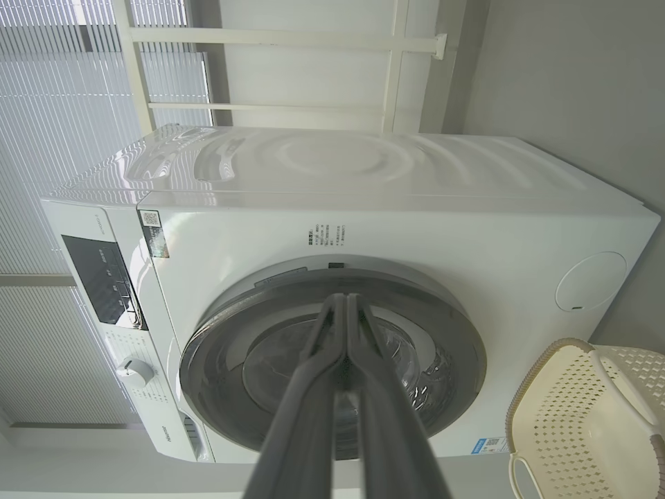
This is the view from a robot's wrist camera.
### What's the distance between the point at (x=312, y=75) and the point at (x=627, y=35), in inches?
31 in

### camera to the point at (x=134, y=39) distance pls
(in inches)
35 in

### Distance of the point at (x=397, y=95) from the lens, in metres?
1.06 m

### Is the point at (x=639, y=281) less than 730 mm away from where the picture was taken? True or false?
true

